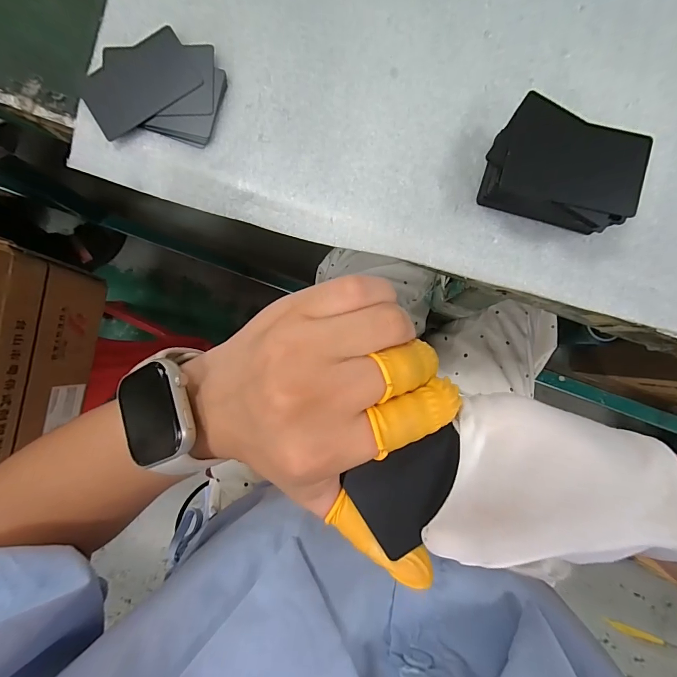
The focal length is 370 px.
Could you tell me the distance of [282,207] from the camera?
0.283 m

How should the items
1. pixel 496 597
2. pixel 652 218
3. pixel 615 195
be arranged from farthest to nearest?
pixel 652 218
pixel 615 195
pixel 496 597

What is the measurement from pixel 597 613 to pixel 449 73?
131.8cm

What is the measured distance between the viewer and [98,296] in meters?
0.602

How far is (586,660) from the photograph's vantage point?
6.73 inches

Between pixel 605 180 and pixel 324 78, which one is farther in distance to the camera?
pixel 324 78

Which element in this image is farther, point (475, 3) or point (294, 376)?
point (475, 3)

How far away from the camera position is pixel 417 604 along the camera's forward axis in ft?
0.621

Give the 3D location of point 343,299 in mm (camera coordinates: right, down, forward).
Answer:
(2, -14, 137)

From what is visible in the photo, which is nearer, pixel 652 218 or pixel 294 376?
pixel 294 376

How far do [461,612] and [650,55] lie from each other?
39.5 centimetres

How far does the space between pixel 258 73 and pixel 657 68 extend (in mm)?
294

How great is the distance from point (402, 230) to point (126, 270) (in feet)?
3.249

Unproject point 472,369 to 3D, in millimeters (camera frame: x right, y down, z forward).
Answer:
(158, 37, 438)

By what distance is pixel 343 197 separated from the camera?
0.910ft

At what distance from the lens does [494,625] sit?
0.620 ft

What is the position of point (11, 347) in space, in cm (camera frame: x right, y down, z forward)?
(-40.4, 1.1, 45.8)

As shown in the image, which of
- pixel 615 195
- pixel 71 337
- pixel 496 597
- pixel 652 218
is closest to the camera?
pixel 496 597

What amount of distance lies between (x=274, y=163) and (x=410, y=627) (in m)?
0.302

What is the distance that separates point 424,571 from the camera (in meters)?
0.154

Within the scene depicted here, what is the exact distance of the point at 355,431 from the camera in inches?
5.18

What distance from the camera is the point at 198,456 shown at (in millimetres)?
167

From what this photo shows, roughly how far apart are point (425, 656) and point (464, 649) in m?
0.027
